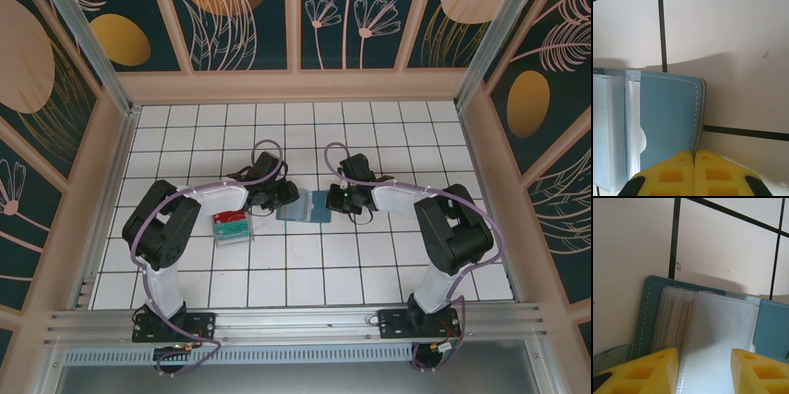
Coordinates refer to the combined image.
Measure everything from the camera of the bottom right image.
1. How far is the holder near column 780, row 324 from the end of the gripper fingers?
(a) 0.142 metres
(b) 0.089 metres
b
